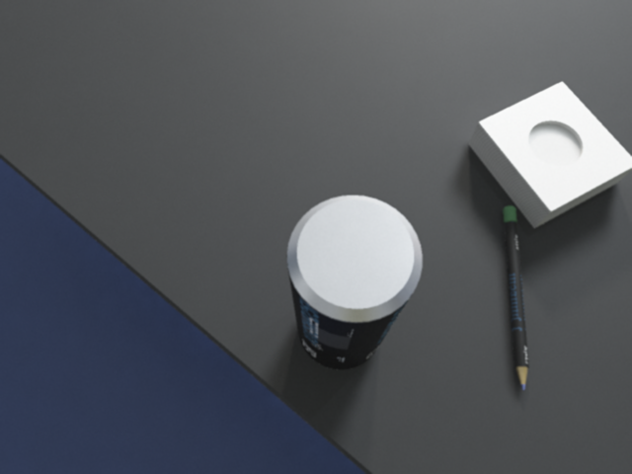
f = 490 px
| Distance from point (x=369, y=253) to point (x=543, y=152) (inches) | 8 |
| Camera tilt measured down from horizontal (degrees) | 67 |
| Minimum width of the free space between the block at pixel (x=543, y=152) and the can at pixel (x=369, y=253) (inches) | 5 |
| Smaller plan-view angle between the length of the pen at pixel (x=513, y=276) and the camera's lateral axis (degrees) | 85 |
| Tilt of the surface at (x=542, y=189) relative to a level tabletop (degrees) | 0 |
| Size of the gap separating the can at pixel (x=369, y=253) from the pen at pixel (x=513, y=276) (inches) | 3 |
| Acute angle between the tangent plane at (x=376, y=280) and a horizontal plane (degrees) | 0 |
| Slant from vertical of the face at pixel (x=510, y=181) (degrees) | 0 |
